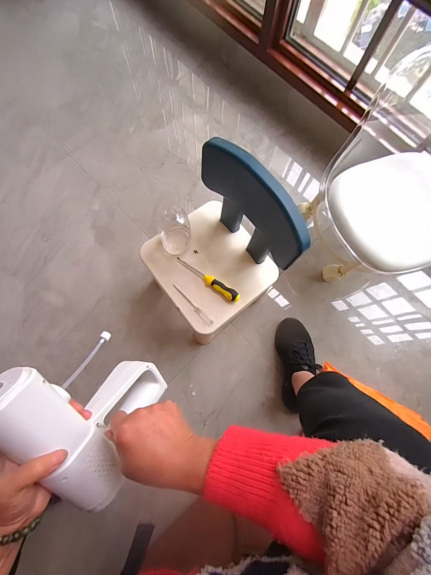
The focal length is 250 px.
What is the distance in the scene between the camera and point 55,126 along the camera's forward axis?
0.921m

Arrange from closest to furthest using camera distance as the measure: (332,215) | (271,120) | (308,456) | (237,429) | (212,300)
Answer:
(308,456) < (237,429) < (212,300) < (332,215) < (271,120)

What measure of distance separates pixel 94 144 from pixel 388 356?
1202 millimetres

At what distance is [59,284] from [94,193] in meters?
0.324

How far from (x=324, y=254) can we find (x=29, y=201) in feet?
3.272

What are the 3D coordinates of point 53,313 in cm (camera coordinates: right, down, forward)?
(-48.9, 7.7, 76.9)

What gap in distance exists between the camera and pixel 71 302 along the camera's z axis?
775 mm

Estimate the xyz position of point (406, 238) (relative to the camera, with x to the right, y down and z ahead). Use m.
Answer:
(0.465, -0.120, 0.621)

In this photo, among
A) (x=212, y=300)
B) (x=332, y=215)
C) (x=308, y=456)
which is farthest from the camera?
(x=332, y=215)

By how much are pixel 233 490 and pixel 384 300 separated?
1.639 m

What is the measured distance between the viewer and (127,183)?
882 mm

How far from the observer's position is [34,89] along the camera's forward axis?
997mm

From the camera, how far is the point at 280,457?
240 mm

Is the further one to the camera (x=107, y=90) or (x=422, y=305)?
(x=422, y=305)

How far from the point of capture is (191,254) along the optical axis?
572mm

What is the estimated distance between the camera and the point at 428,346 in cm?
75.7

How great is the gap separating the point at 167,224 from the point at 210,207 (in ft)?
0.382

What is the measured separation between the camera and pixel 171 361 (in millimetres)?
738

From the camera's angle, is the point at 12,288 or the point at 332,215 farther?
the point at 12,288

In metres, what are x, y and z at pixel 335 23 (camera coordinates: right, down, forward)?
(0.397, -0.875, 0.845)

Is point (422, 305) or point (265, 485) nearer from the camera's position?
point (265, 485)

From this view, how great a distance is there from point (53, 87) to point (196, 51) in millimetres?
587

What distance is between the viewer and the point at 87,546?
2.117 feet
